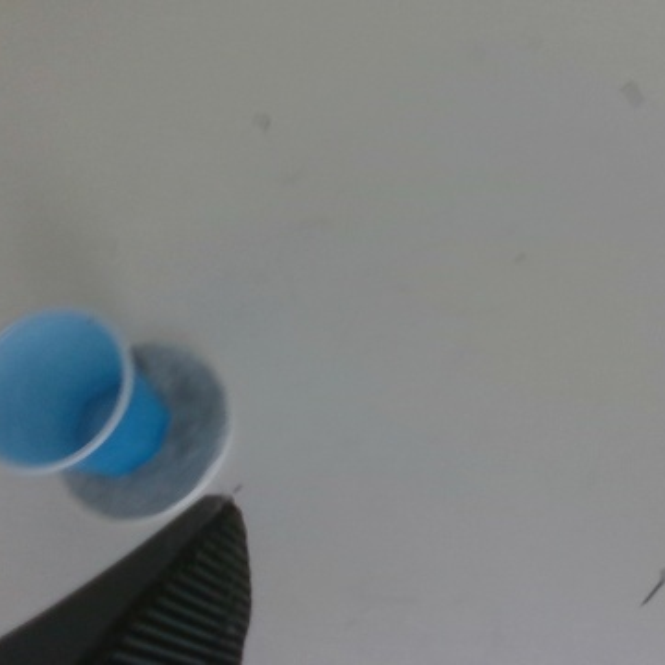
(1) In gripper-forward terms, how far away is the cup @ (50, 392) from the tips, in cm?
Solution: Close to 27.1 centimeters.
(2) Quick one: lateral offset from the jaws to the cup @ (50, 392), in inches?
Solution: Just about 8.1 inches to the left.
